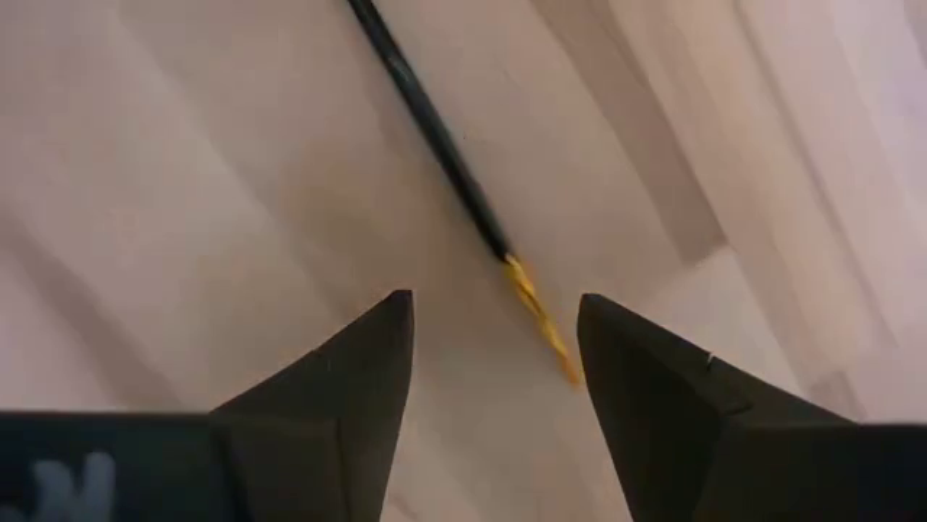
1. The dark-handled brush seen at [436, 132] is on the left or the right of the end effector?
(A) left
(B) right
A
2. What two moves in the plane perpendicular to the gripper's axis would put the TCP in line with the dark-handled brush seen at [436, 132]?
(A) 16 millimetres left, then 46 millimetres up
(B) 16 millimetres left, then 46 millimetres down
A
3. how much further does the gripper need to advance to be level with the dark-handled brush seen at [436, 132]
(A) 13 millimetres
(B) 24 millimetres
A
